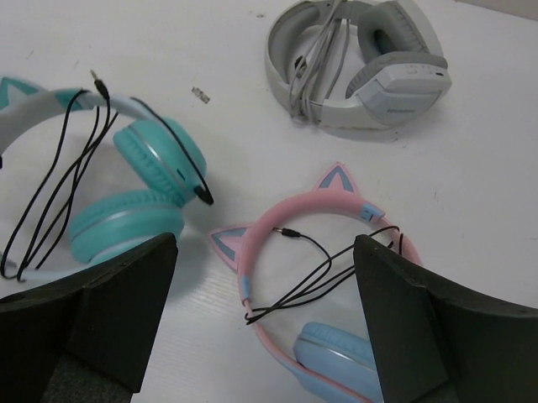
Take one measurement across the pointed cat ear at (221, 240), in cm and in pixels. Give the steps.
Actual size ~ 3.5 cm
Endpoints: (209, 236), (241, 247)
Size in the image = sqrt((241 - 209)**2 + (247 - 236)**2) = 34 px
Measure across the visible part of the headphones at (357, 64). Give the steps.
Actual size ~ 20.9 cm
Endpoints: (265, 64), (446, 64)
Size in the image = 446 - 265 = 181 px
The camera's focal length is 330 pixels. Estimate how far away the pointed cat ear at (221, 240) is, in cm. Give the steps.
Distance = focal length * actual size / size in the image = 330 * 3.5 / 34 = 34.0 cm
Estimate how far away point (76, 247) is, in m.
0.26
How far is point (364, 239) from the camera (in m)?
0.13
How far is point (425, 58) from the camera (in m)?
0.36
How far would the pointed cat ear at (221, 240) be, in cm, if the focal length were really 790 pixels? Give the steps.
Distance = focal length * actual size / size in the image = 790 * 3.5 / 34 = 81.3 cm
